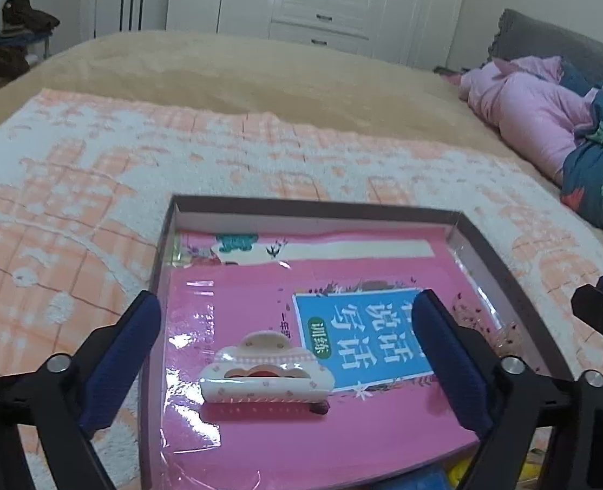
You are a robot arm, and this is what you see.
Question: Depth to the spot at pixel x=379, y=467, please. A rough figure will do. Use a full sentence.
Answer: From the lens, the spot at pixel x=379, y=467 is about 17 cm away.

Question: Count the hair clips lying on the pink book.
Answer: There is one hair clip on the pink book.

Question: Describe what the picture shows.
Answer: A robot gripper is over a shallow tray with a grey rim on a bed, and in the tray a polka-dot hair clip lies on a pink book with Chinese text.

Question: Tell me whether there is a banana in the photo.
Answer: No, there is no banana in the photo.

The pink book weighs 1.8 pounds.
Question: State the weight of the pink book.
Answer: The pink book weighs 1.8 pounds.

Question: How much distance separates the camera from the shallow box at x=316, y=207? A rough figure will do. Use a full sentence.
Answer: In camera coordinates, the shallow box at x=316, y=207 has a depth of 30 cm.

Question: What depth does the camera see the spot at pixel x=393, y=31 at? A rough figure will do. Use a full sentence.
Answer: The camera depth at the spot at pixel x=393, y=31 is 220 cm.

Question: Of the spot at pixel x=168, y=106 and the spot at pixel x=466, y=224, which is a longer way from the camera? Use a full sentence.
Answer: Depth comparison of the spot at pixel x=168, y=106 and the spot at pixel x=466, y=224: the farther is the spot at pixel x=168, y=106.

